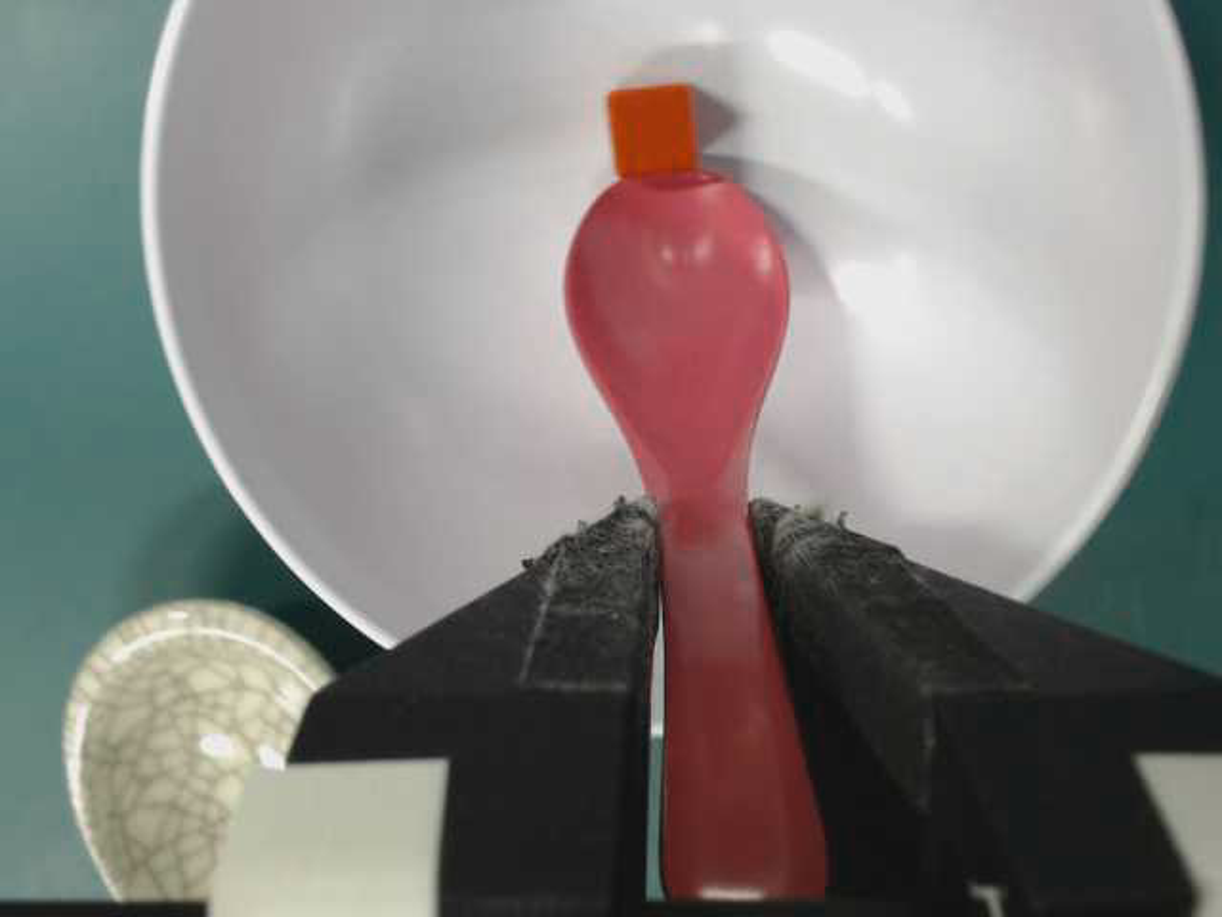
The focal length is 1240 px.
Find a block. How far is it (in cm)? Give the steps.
Position in the image: (652, 128)
Edges: (611, 134), (696, 128)
Size in pixels = sqrt((696 - 611)^2 + (134 - 128)^2) = 85 px
True size: about 1.4 cm
Depth = focal length * true size / size in pixels = 1240 * 1.4 / 85 = 20.4 cm
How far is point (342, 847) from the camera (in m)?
0.071
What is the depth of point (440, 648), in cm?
9.4
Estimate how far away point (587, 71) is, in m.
0.223
